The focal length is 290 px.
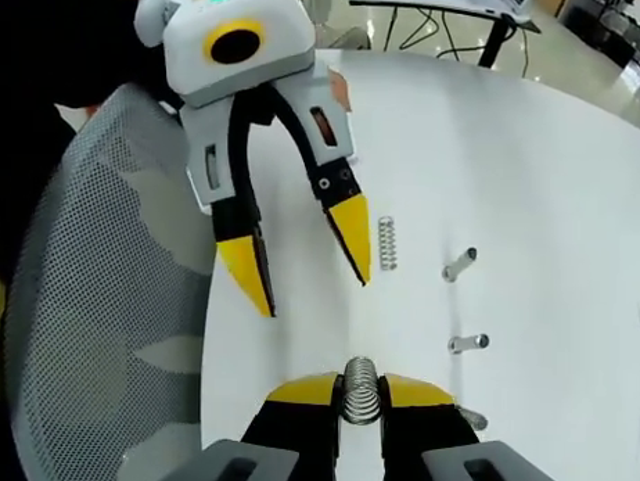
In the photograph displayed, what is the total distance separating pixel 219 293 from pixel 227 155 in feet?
0.55

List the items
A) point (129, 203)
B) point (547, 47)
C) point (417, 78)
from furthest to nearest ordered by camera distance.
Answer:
point (547, 47)
point (417, 78)
point (129, 203)

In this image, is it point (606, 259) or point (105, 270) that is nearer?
point (105, 270)

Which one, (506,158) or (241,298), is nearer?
(241,298)

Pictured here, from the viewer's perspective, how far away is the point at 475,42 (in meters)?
1.74

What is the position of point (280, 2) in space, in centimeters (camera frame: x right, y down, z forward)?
(-2.0, -9.9, 9.2)

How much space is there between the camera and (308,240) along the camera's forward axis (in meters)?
0.29

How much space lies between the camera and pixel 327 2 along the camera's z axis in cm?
194.8

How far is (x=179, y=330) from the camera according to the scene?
27.4 cm

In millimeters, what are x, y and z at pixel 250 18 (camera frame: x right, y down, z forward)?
(-32, -91, 93)

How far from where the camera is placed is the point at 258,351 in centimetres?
25.3

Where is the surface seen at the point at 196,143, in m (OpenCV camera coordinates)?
(-0.072, -0.055, 0.151)

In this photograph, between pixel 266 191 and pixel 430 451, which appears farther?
pixel 266 191

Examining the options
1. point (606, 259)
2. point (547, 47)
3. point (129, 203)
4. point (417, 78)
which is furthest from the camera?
point (547, 47)

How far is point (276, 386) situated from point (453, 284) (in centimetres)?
19.4

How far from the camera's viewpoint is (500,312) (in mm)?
247

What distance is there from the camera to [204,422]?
0.23 meters

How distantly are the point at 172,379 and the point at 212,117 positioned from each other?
0.25 metres

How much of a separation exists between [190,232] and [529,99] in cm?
56.8

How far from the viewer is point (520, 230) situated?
0.922ft

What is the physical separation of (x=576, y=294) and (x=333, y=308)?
290 mm

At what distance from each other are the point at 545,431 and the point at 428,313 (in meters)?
0.20

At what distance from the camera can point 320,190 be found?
153 mm
